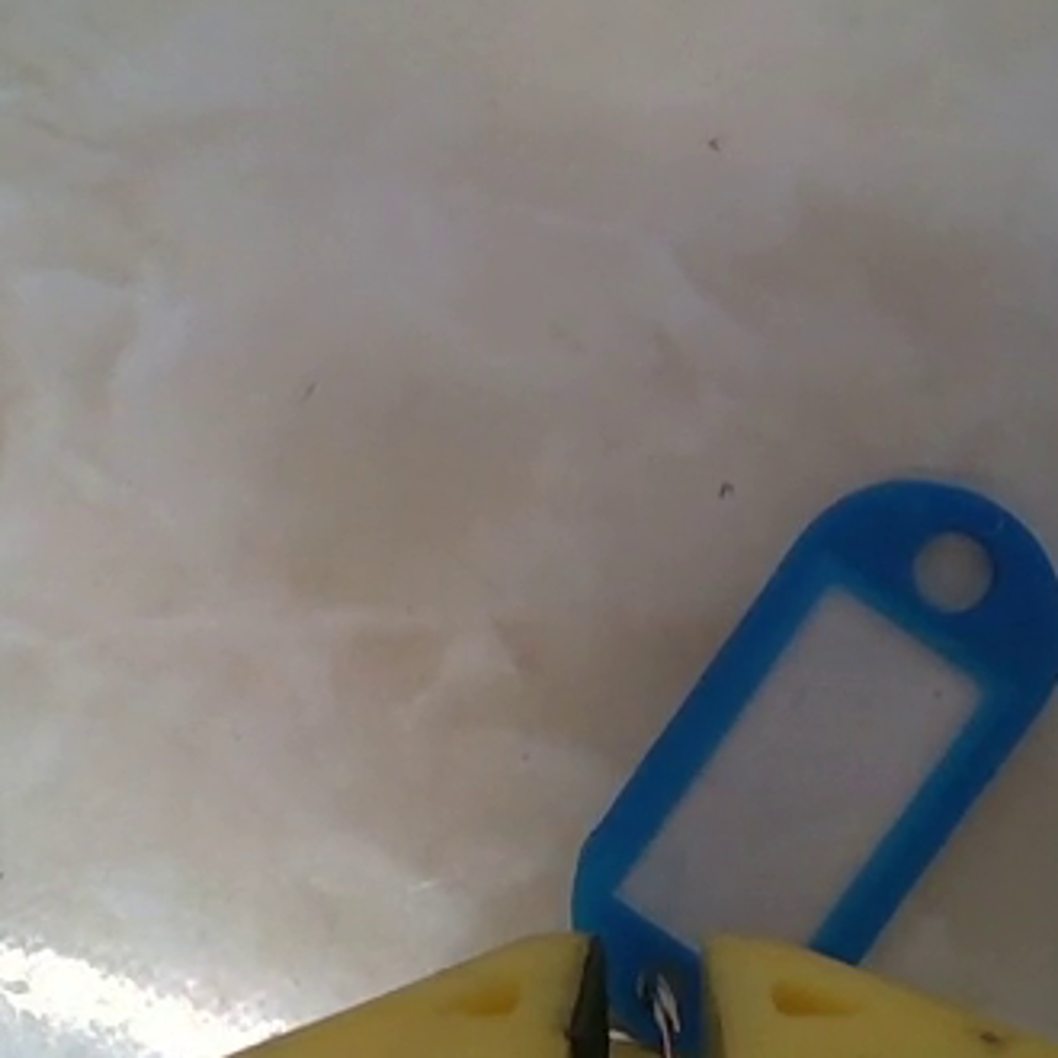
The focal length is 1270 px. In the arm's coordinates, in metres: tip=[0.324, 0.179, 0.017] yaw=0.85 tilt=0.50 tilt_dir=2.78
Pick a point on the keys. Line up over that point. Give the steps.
Keys: pixel (828, 764)
Going straight down, the gripper lands at: (665, 966)
Offset right in the picture: about 0.013 m
Offset up in the picture: about 0.017 m
Picture right, in the arm's axes = (cos(yaw), sin(yaw)) = (cos(0.85), sin(0.85)) = (0.660, 0.751)
Picture up, in the arm's axes = (-sin(yaw), cos(yaw)) = (-0.751, 0.660)
Move = offset right * picture right + offset up * picture up = 0.013 * (0.660, 0.751) + 0.017 * (-0.751, 0.660) = (-0.004, 0.021) m
Goal = tip + move = (0.324, 0.179) + (-0.004, 0.021) = (0.320, 0.200) m
Distance to move = sqrt((-0.004)^2 + 0.021^2) = 0.021 m
Lined up before the move (within 0.02 m)? 0.021 >= 0.02, so no
